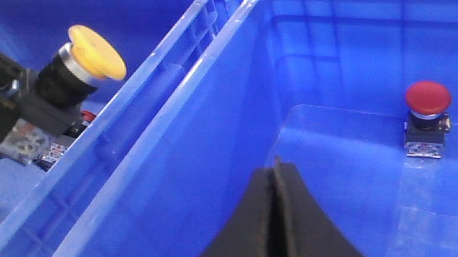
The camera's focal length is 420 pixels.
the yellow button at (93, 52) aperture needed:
21 mm
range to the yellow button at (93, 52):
226 mm
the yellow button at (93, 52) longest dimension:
37 mm
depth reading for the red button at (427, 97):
377 mm
